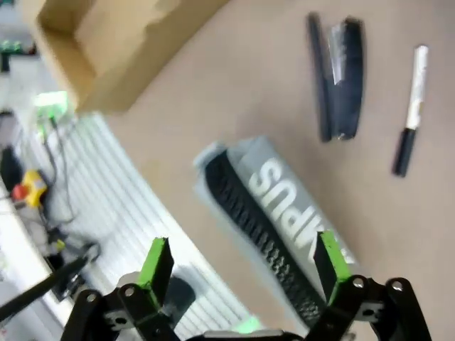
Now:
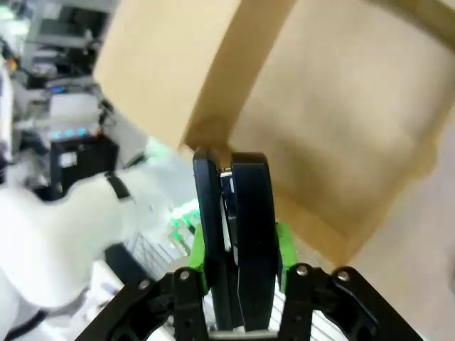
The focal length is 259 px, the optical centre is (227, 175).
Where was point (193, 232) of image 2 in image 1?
[55, 127]
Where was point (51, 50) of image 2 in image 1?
out of view
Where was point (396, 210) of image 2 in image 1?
[160, 95]
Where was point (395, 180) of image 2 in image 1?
[162, 69]
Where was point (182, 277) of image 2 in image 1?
on the gripper
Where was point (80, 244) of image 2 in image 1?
out of view
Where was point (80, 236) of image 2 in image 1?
out of view
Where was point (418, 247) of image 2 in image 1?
[175, 133]
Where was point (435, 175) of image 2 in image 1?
[196, 68]
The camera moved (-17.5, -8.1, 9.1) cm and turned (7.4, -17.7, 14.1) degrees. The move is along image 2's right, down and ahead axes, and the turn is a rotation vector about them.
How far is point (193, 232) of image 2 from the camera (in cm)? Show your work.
In image 1: (55, 127)
Lens distortion: too large to triangulate
Depth by eye ≈ 52.2 cm
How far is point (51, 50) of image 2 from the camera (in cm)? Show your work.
In image 1: out of view, so can't triangulate
Depth by eye ≈ 158.2 cm
